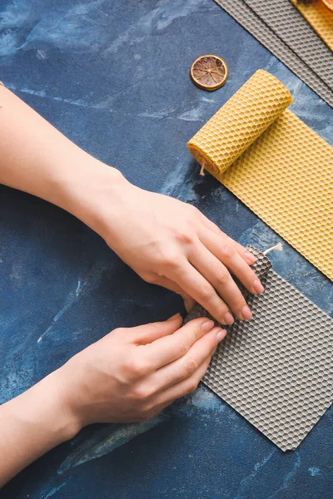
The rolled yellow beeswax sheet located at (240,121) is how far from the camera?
Roughly 71.0 centimetres.
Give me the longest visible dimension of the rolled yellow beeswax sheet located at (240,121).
Roughly 9.9 centimetres.
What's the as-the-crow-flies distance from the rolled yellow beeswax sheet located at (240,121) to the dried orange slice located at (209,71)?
Roughly 7.8 centimetres.
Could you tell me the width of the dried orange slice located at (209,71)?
Roughly 3.5 centimetres.
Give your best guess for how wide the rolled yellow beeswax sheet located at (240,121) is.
Roughly 4.1 centimetres.
